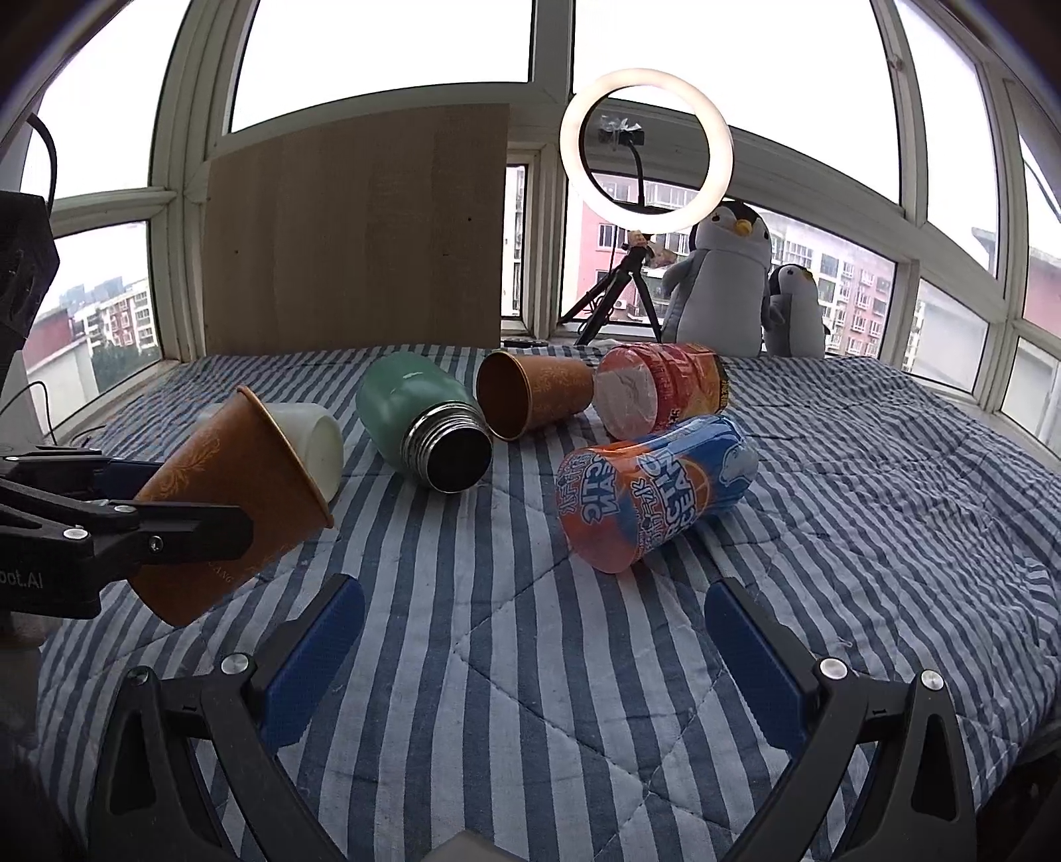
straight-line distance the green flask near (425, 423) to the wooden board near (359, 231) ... 46.8cm.
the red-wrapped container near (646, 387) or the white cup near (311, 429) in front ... The white cup.
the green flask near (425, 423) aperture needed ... 7.1cm.
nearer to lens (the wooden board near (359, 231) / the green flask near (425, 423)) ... The green flask.
